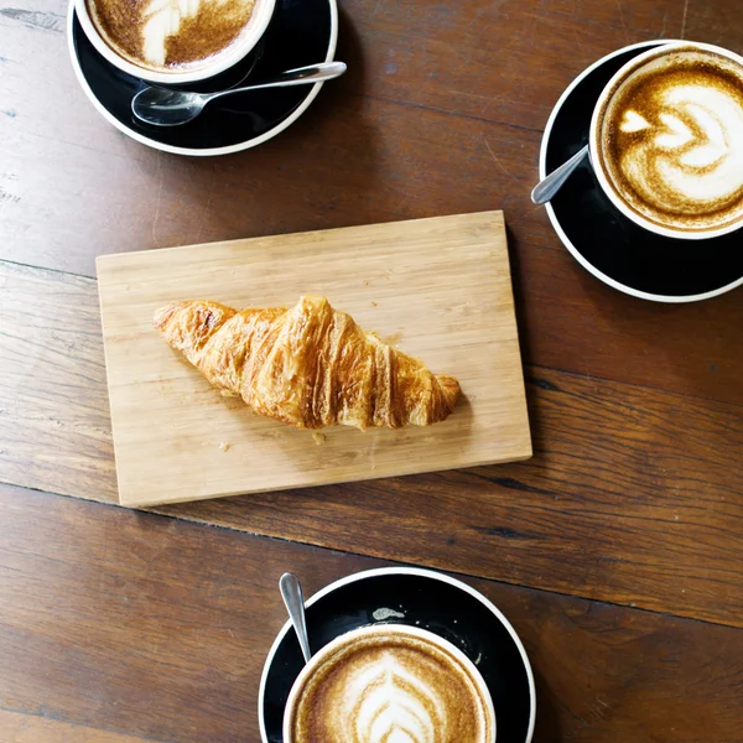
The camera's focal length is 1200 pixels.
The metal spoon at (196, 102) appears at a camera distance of 65.0 cm.
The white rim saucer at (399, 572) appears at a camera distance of 66.0 cm.
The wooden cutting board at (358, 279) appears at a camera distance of 68.1 cm.
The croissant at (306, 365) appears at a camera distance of 63.6 cm.
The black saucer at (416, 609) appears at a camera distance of 65.8 cm.
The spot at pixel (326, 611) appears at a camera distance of 66.3 cm.
